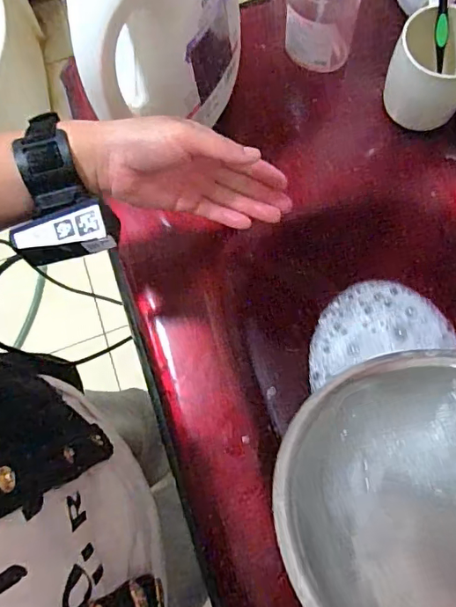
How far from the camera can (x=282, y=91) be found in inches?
24.62

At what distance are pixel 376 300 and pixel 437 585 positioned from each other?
288 millimetres

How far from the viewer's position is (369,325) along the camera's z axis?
1.899 feet

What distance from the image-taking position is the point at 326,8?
0.461m

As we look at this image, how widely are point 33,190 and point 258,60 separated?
0.389 m

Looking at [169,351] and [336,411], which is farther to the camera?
[169,351]

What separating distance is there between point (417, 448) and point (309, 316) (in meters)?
0.193

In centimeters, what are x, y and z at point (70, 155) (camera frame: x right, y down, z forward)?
(-11.0, -10.5, 34.8)

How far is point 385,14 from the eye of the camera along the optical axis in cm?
58.5

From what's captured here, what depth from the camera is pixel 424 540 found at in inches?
17.02

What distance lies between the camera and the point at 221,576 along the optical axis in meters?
0.431

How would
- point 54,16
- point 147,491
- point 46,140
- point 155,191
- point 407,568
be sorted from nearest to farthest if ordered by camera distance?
point 46,140
point 155,191
point 407,568
point 147,491
point 54,16

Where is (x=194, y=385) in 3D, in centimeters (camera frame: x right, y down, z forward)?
(-3.3, 8.1, 50.1)

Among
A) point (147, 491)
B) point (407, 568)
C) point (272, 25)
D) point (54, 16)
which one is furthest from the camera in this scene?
point (54, 16)

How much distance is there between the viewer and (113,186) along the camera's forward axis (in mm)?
362

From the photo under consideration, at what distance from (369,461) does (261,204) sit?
25.5 cm

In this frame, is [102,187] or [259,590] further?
[259,590]

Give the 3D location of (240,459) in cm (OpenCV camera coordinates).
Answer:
(1.3, 14.4, 46.9)

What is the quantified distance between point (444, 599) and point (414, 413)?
0.148m

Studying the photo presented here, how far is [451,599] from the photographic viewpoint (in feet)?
1.310

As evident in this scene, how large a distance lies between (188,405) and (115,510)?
123 mm

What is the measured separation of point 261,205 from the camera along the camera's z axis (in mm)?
408
